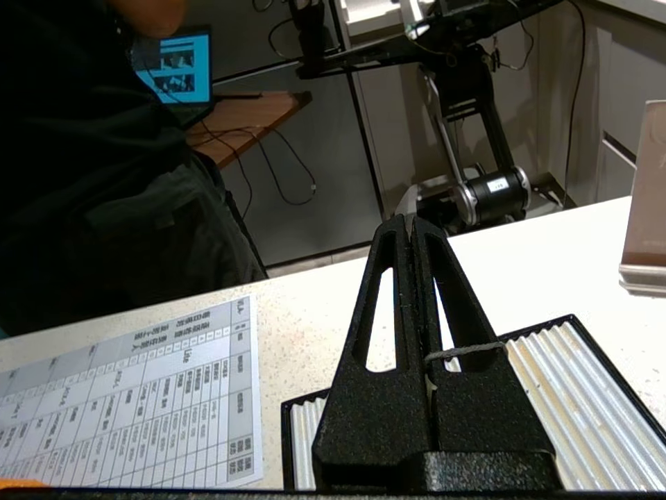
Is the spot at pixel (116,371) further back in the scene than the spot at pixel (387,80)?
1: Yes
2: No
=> 2
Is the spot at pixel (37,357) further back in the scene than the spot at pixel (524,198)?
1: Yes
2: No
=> 2
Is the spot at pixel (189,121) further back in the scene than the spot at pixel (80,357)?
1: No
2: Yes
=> 2
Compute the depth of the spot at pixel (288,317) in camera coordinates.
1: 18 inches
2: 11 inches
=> 1
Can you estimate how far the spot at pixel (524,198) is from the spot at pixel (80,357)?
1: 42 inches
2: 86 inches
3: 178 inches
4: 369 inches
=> 1
